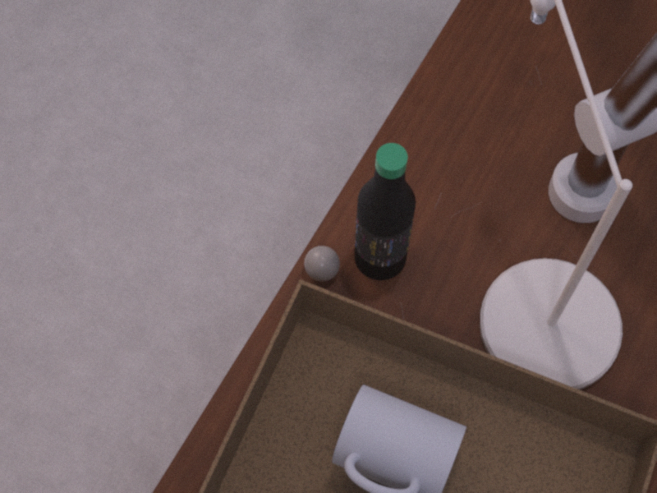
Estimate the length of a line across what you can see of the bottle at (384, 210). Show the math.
Actual span ≈ 5.7 cm
Endpoints: (357, 209), (413, 213)
Apparent span = √((413 − 357)² + (213 − 209)²) = 56 px
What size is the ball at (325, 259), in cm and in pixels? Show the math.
Actual span ≈ 3.8 cm
Endpoints: (309, 276), (334, 251)
Apparent span = √((334 − 309)² + (276 − 251)²) = 35 px
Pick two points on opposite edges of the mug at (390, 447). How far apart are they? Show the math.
Actual span ≈ 11.2 cm
Endpoints: (343, 428), (449, 472)
Apparent span = √((449 − 343)² + (472 − 428)²) = 115 px
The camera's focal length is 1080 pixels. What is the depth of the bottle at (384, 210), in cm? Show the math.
Distance from the camera = focal length × actual span / apparent span = 1080 × 5.7 / 56 = 109.9 cm
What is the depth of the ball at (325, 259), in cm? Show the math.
Distance from the camera = focal length × actual span / apparent span = 1080 × 3.8 / 35 = 117.3 cm
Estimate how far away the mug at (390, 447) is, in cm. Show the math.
Distance from the camera = focal length × actual span / apparent span = 1080 × 11.2 / 115 = 105.2 cm
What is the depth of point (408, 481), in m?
1.059
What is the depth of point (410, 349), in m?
1.178
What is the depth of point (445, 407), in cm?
115.8
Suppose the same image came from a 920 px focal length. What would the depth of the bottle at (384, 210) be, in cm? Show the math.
Distance from the camera = focal length × actual span / apparent span = 920 × 5.7 / 56 = 93.6 cm
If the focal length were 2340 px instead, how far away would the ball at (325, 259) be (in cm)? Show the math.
Distance from the camera = focal length × actual span / apparent span = 2340 × 3.8 / 35 = 254.1 cm
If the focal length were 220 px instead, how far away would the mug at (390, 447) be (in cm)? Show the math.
Distance from the camera = focal length × actual span / apparent span = 220 × 11.2 / 115 = 21.4 cm
